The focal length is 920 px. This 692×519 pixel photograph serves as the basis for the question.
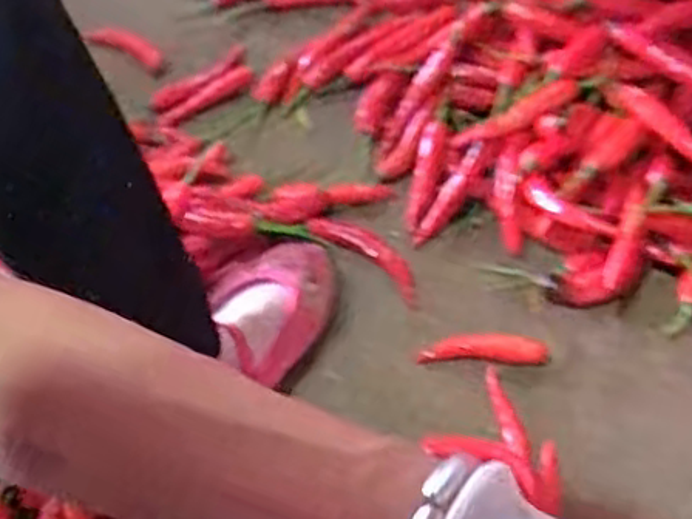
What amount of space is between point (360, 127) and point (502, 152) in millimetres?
148

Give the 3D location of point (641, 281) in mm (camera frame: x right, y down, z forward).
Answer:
(242, 18, 749)

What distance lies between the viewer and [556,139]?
761 mm

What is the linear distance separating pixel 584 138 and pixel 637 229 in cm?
9.0

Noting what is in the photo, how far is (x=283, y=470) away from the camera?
306 mm

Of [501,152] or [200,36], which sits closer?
[501,152]

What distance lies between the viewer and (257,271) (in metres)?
0.743

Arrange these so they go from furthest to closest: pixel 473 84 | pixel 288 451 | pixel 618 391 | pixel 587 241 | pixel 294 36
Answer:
pixel 294 36
pixel 473 84
pixel 587 241
pixel 618 391
pixel 288 451

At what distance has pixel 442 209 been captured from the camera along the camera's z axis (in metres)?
0.808

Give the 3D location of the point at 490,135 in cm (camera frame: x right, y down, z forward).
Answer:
(12.4, -10.7, 79.1)

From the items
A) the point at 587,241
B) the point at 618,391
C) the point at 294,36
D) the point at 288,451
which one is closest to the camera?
the point at 288,451

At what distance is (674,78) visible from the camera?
744 millimetres

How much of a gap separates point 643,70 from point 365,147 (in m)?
0.254

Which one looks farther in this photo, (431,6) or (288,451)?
(431,6)

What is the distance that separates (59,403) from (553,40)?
601 mm

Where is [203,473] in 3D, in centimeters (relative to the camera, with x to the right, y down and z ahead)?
(-4.8, 7.2, 31.0)

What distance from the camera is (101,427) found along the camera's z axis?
0.313m

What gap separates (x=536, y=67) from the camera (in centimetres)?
79.3

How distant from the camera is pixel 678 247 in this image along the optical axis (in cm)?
72.8

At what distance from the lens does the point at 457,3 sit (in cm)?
85.5

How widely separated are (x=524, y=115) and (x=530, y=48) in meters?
0.070

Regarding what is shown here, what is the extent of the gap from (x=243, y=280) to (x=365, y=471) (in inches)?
17.79

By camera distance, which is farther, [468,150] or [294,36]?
[294,36]
